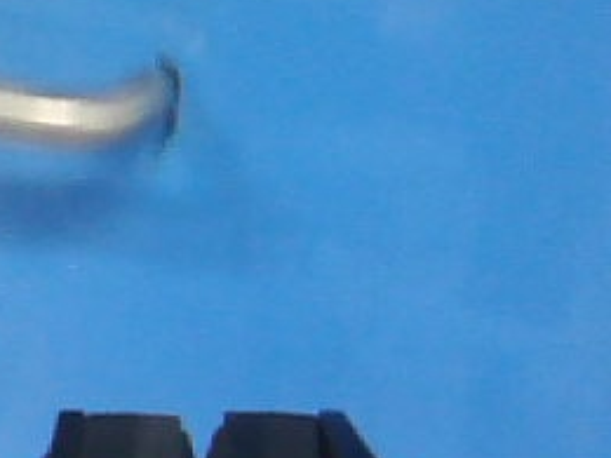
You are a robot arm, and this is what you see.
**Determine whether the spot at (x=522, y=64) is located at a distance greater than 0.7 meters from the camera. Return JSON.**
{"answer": false}

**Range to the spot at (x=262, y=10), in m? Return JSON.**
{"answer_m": 0.348}

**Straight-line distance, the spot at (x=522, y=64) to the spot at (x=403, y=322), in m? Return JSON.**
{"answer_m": 0.094}

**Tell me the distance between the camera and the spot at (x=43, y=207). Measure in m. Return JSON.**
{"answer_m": 0.388}

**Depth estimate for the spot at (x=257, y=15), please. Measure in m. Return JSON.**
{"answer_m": 0.349}

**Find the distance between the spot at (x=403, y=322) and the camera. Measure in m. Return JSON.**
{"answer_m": 0.385}

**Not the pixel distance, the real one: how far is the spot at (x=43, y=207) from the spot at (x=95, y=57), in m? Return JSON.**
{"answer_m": 0.058}

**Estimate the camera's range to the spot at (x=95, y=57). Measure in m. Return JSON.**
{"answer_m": 0.362}

